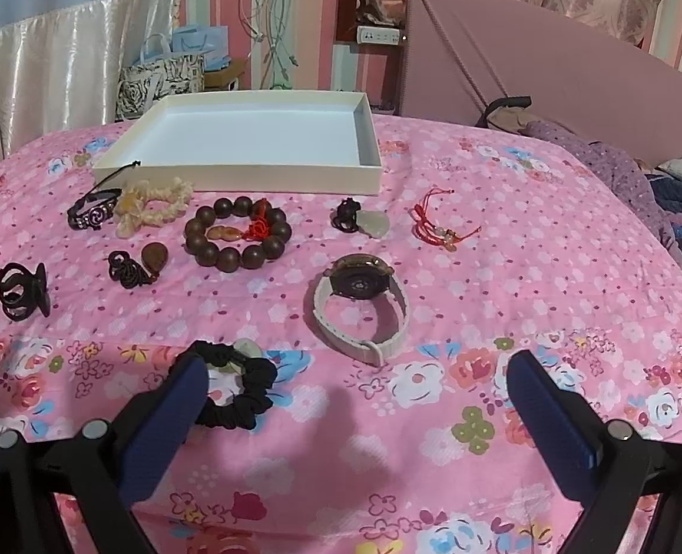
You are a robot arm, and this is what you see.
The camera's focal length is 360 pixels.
The range from the camera to the surface at column 81, row 449 is 5.9 cm.
Relative to the surface at column 303, row 502, the surface at column 346, row 395 is further back by 5.0 cm.
The range from the camera to the surface at column 65, row 354 is 20.7 cm.
